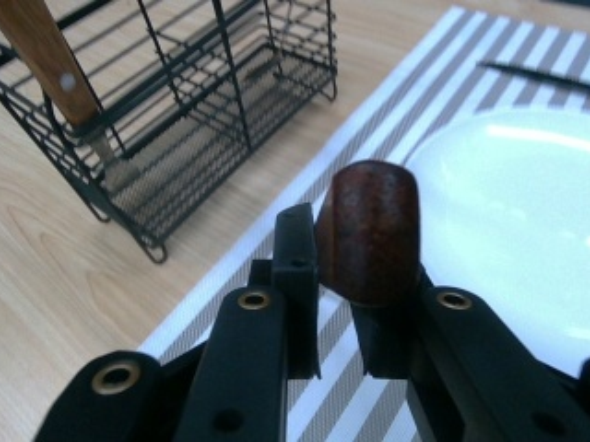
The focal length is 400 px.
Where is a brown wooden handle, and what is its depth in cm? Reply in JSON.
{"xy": [23, 19], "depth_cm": 12.7}
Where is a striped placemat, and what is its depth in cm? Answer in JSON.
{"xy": [347, 407], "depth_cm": 20.7}
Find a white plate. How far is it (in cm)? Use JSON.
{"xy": [550, 185], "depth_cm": 27.0}
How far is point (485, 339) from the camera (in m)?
0.062
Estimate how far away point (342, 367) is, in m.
0.220
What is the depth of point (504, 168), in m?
0.282
